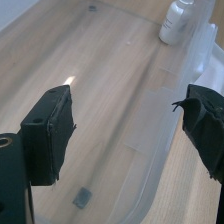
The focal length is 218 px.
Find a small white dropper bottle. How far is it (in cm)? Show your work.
Location: (178, 15)
Opposite edges: (169, 8), (189, 18)
Apparent size = sqrt((189 - 169)**2 + (18 - 8)**2) = 22 px
Real size ~ 3.0 cm
Distance from the camera = focal length * real size / apparent size = 218 * 3.0 / 22 = 29.7 cm
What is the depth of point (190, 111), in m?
0.100
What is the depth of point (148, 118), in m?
0.244
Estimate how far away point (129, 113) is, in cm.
24.4
